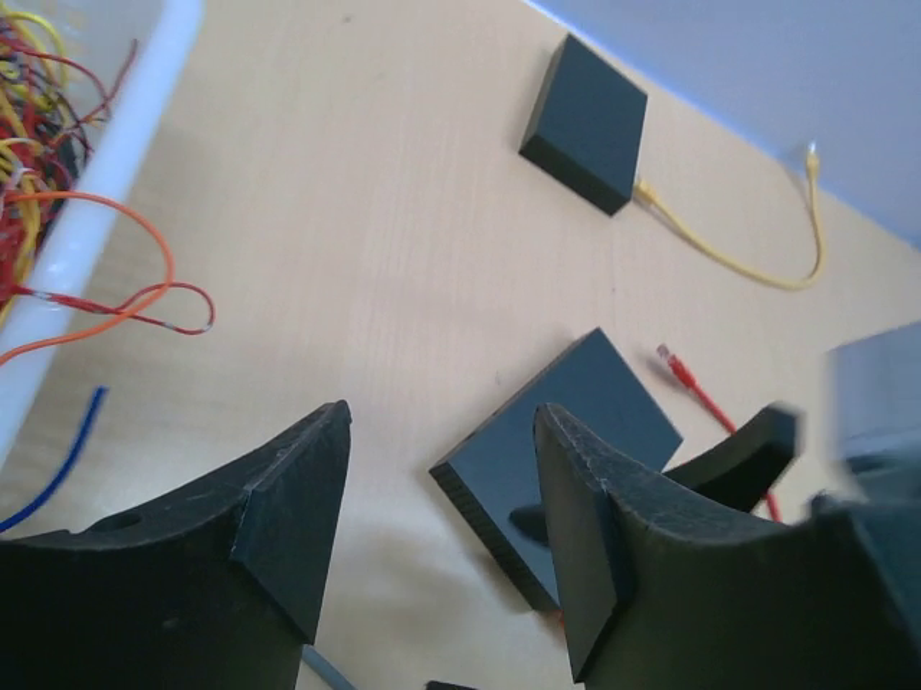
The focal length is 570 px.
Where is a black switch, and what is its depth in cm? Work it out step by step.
Location: (583, 135)
Endpoints: (542, 92), (637, 157)
Apparent span = √((637 − 542)² + (157 − 92)²) = 115 px
Actual span ≈ 10.1 cm
Depth = focal length × actual span / apparent span = 570 × 10.1 / 115 = 50.1 cm
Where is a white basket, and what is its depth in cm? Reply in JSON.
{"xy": [97, 29], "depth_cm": 23.9}
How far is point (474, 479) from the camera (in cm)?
29.4
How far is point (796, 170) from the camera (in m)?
0.700
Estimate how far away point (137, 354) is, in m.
0.260
